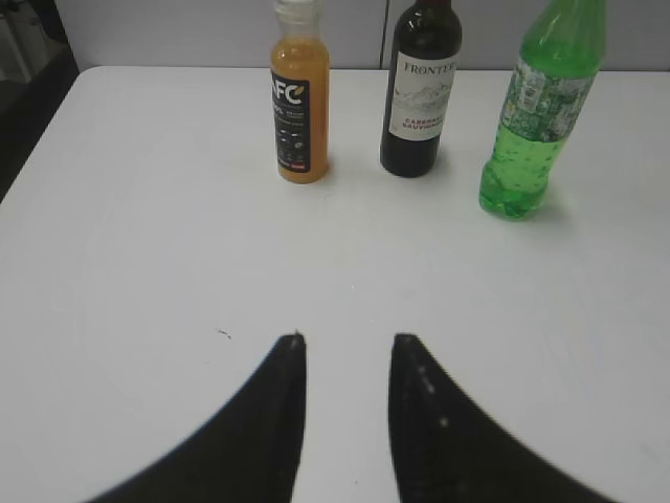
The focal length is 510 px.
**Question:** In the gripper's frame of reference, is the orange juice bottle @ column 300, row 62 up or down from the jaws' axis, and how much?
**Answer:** The gripper should go 2.3 in up.

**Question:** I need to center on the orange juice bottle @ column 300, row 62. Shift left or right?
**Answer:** Left, that's it.

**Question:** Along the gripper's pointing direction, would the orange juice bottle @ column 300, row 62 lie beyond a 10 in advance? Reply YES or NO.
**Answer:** YES

